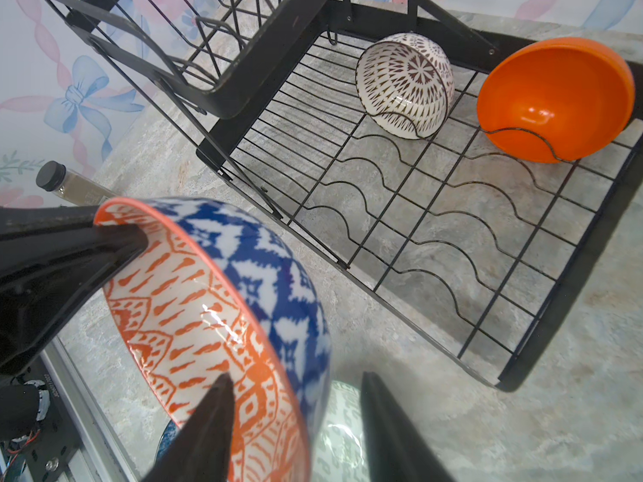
(1) What distance is there between the white-black patterned bowl @ x=404, y=71 and the orange-white patterned bowl @ x=192, y=332? Answer in a sentence.
Solution: The distance of the white-black patterned bowl @ x=404, y=71 from the orange-white patterned bowl @ x=192, y=332 is about 34.2 centimetres.
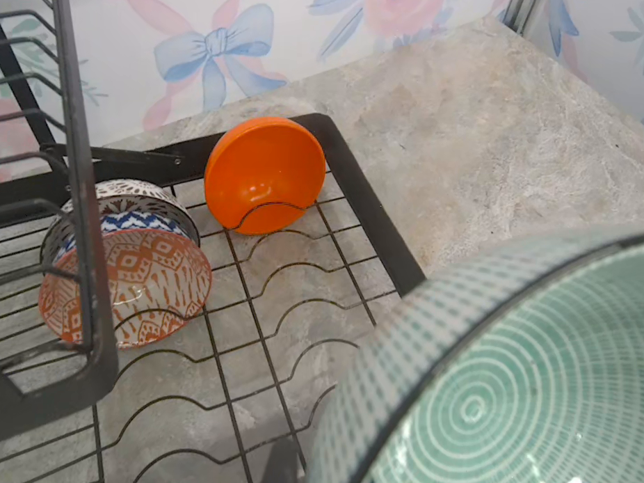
(2) What distance is there between the green-white geometric bowl @ x=590, y=418 and the orange-white patterned bowl @ x=159, y=273? Answer in a sentence.
Solution: The distance of the green-white geometric bowl @ x=590, y=418 from the orange-white patterned bowl @ x=159, y=273 is about 32.6 centimetres.
